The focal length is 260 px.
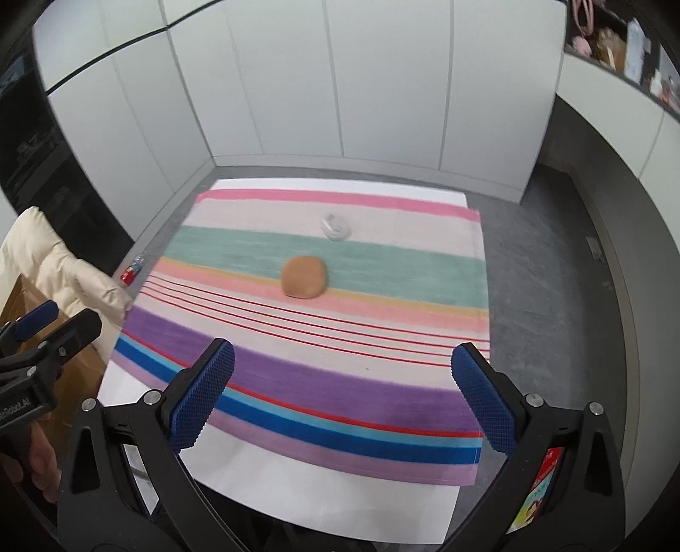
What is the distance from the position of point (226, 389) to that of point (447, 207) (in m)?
0.443

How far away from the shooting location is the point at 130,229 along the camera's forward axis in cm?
102.4

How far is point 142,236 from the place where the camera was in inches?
43.75

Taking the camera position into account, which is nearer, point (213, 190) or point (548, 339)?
point (213, 190)

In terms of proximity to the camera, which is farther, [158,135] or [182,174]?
[182,174]

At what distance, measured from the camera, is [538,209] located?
40.73 inches

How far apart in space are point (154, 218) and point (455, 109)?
157.5 cm

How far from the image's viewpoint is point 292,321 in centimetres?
32.8

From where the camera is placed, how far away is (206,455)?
226 mm

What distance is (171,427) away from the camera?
5.5 centimetres

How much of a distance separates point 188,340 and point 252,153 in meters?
1.336

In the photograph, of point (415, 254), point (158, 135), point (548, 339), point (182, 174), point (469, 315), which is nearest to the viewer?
point (469, 315)

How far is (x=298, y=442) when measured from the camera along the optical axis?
23.8 centimetres

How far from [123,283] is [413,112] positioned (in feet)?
5.092

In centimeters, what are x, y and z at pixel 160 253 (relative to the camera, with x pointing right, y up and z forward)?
(-91.9, 7.0, 110.3)

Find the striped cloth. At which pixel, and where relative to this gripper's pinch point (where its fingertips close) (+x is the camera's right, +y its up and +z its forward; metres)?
(298, 382), offset (-0.050, -0.097, 0.151)

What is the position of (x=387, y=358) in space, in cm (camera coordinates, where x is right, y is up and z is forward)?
(5.5, -10.5, 28.9)

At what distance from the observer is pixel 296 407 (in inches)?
10.34
